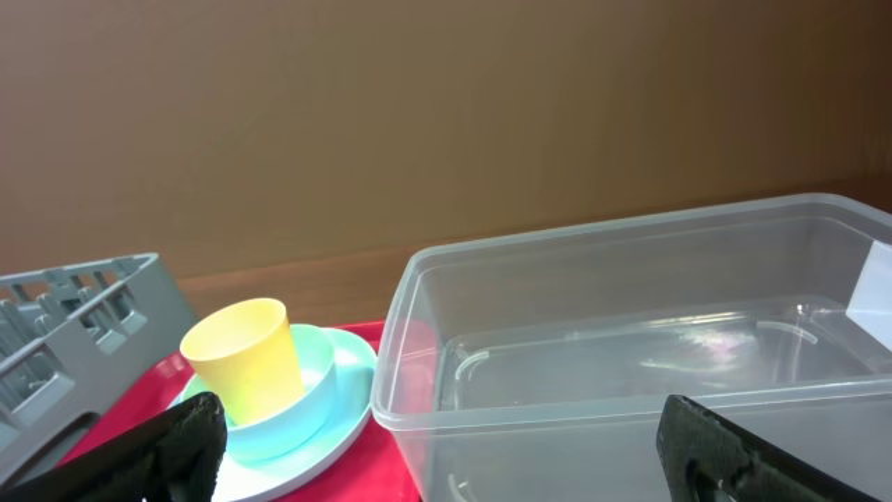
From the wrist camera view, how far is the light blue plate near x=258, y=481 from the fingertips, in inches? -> 11.1
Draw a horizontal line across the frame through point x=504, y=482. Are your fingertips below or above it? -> above
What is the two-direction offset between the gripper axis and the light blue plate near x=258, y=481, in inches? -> 5.0 to the left and 8.1 down
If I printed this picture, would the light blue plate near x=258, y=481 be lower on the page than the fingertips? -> yes
